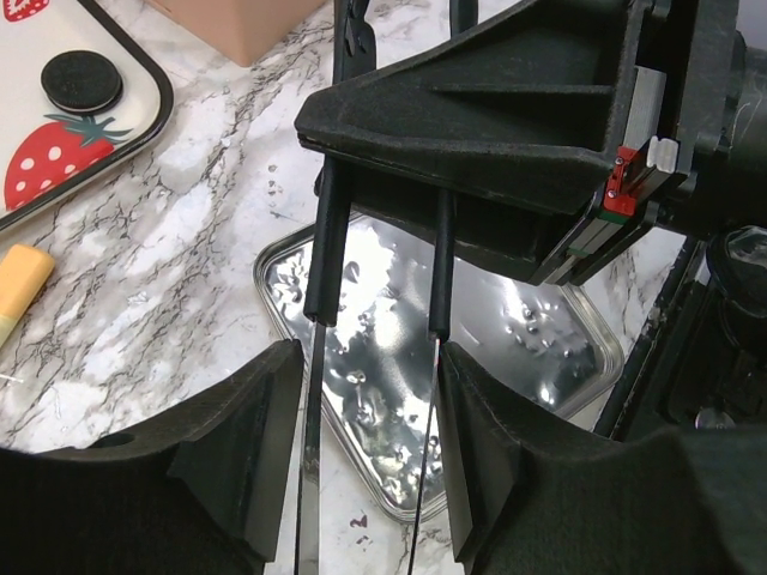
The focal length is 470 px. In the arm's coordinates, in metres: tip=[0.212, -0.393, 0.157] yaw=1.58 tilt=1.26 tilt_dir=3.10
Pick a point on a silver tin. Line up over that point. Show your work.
Silver tin: pixel (542, 338)
Going straight down, the gripper lands at: (340, 411)
Gap right in the image ≈ 0.131 m
Gap up in the image ≈ 0.049 m
Image right, in the arm's axes = (cos(yaw), sin(yaw)) = (cos(1.58), sin(1.58)) = (-0.009, 1.000)
Image up, in the arm's axes = (-sin(yaw), cos(yaw)) = (-1.000, -0.009)
Move = gap right · image right + gap up · image up = 0.131 · (-0.009, 1.000) + 0.049 · (-1.000, -0.009) = (-0.050, 0.131) m
New position = tip + move = (0.212, -0.393) + (-0.050, 0.131) = (0.162, -0.262) m
Distance to move = √((-0.050)² + 0.131²) = 0.140 m
Lined up before the move (within 0.02 m)? 0.140 ≥ 0.02, so no
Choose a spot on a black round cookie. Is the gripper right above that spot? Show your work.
Black round cookie: pixel (80, 80)
Going straight down, the gripper lands at: (340, 411)
Gap right in the image ≈ -0.178 m
Gap up in the image ≈ 0.205 m
Image right, in the arm's axes = (cos(yaw), sin(yaw)) = (cos(1.58), sin(1.58)) = (-0.009, 1.000)
Image up, in the arm's axes = (-sin(yaw), cos(yaw)) = (-1.000, -0.009)
Move = gap right · image right + gap up · image up = -0.178 · (-0.009, 1.000) + 0.205 · (-1.000, -0.009) = (-0.203, -0.180) m
New position = tip + move = (0.212, -0.393) + (-0.203, -0.180) = (0.009, -0.573) m
Distance to move = √((-0.203)² + (-0.180)²) = 0.271 m
Lined up (within 0.02 m)? 0.271 ≥ 0.02, so no
